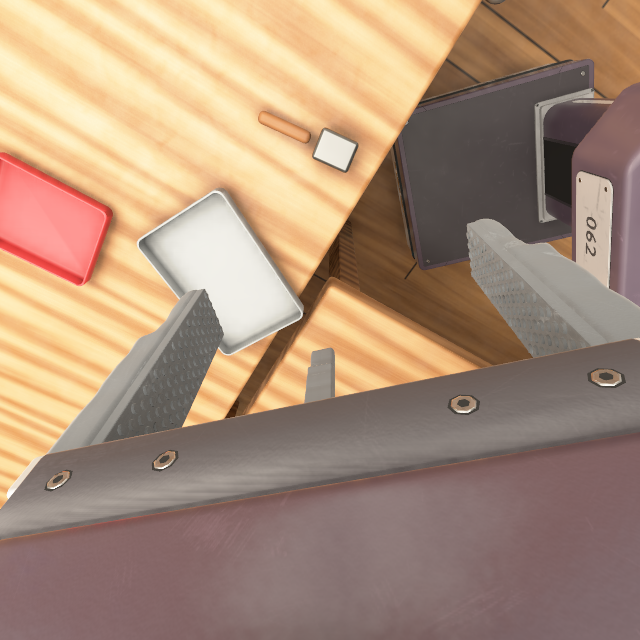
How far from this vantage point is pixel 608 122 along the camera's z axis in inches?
13.14

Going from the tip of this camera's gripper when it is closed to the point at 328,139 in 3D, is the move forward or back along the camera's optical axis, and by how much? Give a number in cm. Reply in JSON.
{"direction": "forward", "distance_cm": 34.7}

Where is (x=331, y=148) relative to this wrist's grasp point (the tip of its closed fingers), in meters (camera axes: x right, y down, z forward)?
(0.007, -0.196, 0.351)

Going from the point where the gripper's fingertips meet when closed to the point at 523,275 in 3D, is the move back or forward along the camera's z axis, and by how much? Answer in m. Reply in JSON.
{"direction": "back", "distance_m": 0.063}

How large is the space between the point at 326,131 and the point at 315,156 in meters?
0.032

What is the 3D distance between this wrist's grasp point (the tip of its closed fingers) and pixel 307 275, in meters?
0.472

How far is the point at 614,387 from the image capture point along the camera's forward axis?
0.062 meters

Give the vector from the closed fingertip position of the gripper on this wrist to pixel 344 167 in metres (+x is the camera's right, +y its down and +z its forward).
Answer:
(0.024, -0.175, 0.358)

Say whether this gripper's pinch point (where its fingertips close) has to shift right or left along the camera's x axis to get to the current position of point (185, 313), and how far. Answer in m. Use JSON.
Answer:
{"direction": "left", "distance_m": 0.059}

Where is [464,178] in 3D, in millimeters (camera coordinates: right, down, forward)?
(346, -339, 1038)

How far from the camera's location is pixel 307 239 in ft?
2.058

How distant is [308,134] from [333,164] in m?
0.050

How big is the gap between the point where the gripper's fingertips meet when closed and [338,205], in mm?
443

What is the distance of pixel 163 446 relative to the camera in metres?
0.078

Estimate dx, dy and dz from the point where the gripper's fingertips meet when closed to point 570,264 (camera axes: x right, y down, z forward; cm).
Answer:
(6.1, 0.1, -6.6)

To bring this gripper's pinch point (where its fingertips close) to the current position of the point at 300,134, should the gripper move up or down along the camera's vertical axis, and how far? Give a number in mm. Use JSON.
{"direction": "up", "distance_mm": 217}

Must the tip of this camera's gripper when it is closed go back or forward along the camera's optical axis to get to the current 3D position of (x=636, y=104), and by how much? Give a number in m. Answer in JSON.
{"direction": "forward", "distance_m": 0.129}

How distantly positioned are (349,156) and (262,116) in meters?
0.119

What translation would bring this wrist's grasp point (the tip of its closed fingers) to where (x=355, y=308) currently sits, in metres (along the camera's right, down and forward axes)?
(0.048, -0.002, 0.491)

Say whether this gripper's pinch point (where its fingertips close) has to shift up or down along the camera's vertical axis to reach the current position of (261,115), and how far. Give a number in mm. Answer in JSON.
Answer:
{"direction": "up", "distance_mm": 238}
